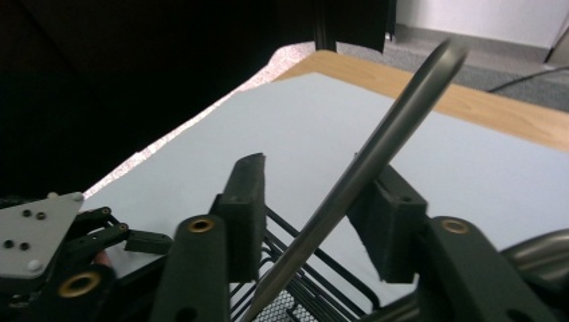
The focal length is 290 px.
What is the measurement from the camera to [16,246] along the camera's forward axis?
168 mm

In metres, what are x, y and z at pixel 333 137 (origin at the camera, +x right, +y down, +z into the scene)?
(0.061, -0.028, 0.358)

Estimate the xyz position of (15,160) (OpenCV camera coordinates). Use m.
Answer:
(-0.844, 0.000, 0.910)

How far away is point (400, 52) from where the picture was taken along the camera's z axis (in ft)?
5.478

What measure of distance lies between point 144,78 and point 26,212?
1024 mm

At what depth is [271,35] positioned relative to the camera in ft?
4.633

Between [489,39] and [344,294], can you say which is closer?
[344,294]

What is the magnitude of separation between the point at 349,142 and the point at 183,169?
0.681ft

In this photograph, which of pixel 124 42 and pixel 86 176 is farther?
pixel 86 176

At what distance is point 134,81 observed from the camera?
3.476 feet

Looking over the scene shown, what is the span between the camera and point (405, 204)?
0.072m

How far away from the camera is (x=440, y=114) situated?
35.1cm

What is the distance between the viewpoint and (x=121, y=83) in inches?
40.57

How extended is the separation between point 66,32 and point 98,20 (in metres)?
0.098

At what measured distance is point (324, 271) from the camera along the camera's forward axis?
24.7 centimetres

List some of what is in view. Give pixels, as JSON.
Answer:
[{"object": "handle", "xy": [375, 154]}]

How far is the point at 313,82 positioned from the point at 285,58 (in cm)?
132.9

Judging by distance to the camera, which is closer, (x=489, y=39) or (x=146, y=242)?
(x=146, y=242)
